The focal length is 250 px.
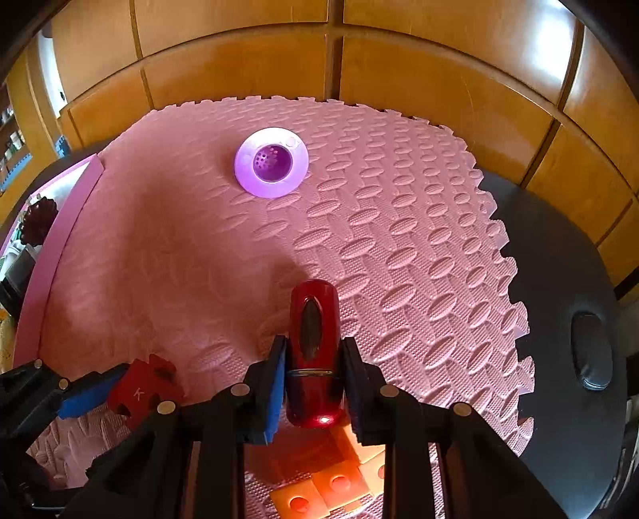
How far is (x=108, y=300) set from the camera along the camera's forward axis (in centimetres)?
13.5

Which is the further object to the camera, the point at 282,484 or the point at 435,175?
the point at 435,175

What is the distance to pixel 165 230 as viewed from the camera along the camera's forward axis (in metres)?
0.17

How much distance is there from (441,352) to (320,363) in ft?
0.26

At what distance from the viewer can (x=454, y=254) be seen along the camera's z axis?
167 mm

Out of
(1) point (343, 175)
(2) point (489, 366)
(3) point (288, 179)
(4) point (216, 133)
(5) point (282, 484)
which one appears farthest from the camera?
(4) point (216, 133)

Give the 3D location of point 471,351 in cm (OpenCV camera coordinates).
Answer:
(10.0, 4.6, 12.9)

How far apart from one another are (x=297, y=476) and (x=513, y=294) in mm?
199

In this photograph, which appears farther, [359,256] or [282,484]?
[359,256]

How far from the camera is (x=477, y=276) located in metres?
0.16

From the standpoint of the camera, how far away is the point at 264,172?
17.3 cm

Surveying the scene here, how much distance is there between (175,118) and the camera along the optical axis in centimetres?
29.1

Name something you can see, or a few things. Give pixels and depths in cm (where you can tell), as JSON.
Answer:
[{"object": "pink interlocking foam mat", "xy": [399, 247], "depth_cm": 16.8}, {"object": "glossy red cylindrical case", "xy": [315, 343], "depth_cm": 10.6}, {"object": "dark desk", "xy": [567, 399]}, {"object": "purple flanged cup", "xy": [271, 163], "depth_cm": 17.4}]

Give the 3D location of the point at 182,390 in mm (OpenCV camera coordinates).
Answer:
(-70, 60, 108)

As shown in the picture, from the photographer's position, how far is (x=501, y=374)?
119mm

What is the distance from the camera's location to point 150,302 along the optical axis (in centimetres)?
13.7

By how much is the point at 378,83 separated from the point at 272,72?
16.8cm

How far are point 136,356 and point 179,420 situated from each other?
8.7 centimetres
